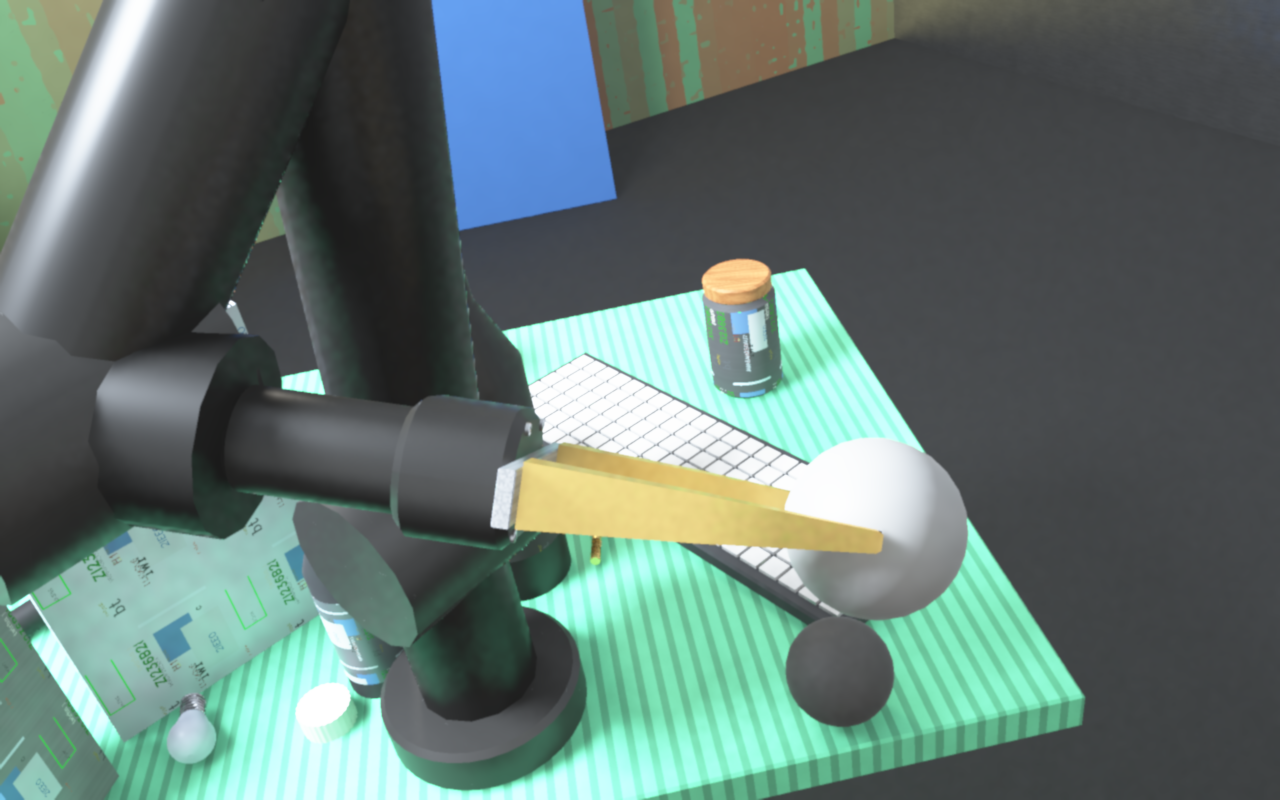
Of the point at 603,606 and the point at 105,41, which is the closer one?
the point at 105,41

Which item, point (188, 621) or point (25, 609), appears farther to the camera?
point (25, 609)

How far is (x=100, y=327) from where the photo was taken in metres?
0.38

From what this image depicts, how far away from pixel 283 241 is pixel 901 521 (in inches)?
125.76

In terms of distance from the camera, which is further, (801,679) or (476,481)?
(801,679)

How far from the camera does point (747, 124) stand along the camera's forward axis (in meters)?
3.52

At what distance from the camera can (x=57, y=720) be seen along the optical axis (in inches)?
26.59

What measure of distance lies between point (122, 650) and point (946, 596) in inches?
22.31

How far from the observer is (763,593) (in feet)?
2.53

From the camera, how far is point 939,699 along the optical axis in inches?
26.78

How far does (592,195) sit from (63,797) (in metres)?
2.63

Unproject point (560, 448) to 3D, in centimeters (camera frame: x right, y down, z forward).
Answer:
(-3.2, 2.0, 43.8)

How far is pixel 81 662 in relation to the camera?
71.1 centimetres

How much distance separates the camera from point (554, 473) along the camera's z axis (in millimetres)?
354

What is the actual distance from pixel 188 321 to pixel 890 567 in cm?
26.7

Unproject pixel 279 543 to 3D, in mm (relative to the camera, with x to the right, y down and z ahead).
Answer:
(-264, 105, 786)

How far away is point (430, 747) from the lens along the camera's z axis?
66.5cm
